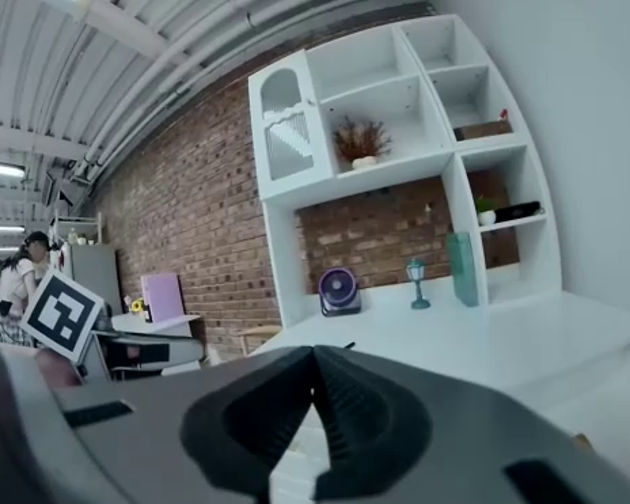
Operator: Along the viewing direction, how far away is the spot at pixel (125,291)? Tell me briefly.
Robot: I'd estimate 1734 mm.
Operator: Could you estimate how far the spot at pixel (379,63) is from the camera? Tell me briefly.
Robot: The spot at pixel (379,63) sits about 750 mm away.
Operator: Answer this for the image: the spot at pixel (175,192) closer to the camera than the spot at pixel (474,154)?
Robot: No
